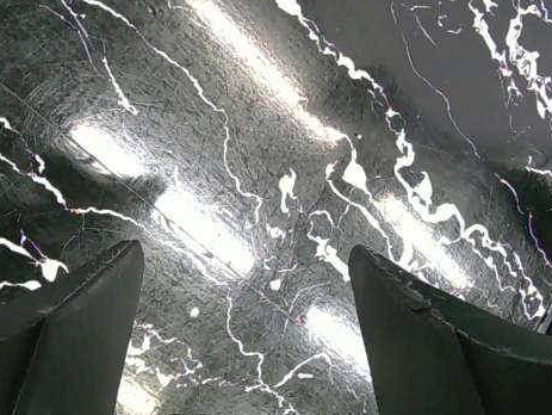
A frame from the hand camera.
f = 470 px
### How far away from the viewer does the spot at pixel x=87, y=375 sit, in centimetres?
Depth: 10.1 centimetres.

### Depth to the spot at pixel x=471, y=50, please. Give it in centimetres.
Close to 31.8 centimetres.

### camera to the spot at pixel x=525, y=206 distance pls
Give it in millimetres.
381 millimetres or so.

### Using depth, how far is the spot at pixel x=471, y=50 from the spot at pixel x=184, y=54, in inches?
The distance is about 8.2 inches.

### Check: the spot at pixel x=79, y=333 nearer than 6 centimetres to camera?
No

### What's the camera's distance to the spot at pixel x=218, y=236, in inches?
I'd say 9.4 inches.

